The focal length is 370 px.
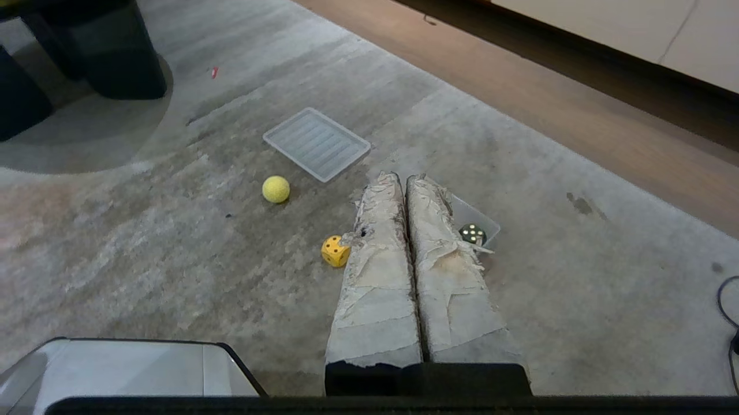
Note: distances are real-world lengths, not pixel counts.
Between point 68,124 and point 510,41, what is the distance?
5.002 ft

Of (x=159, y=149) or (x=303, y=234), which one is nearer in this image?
(x=303, y=234)

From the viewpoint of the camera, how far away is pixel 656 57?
1.063 meters

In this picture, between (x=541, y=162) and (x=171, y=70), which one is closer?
(x=541, y=162)

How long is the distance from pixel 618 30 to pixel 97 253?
153.4 centimetres

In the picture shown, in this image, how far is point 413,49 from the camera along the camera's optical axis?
1356 millimetres

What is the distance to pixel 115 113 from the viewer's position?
1185 mm

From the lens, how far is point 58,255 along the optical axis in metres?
0.863

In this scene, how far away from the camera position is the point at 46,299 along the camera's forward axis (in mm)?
796

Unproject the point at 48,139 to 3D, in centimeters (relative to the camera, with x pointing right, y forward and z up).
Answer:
(-98.6, 112.2, 21.1)

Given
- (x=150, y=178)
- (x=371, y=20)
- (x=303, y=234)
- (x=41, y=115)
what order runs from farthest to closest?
1. (x=371, y=20)
2. (x=41, y=115)
3. (x=150, y=178)
4. (x=303, y=234)

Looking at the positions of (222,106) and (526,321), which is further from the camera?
(222,106)

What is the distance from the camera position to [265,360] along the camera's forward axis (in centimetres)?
70.2

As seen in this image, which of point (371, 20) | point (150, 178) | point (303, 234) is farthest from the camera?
point (371, 20)

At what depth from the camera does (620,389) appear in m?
0.655

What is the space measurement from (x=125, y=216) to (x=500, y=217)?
0.922 meters

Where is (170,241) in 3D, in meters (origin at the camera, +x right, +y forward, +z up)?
(-0.477, 0.874, -0.078)

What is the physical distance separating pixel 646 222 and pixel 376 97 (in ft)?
2.643

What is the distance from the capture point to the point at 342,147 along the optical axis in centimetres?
103.9

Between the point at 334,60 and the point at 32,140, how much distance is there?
97.8 cm

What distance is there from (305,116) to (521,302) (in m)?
0.784

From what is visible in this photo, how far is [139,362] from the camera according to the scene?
0.457 metres

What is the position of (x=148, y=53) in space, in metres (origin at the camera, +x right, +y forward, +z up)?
(-0.669, 1.106, 0.466)
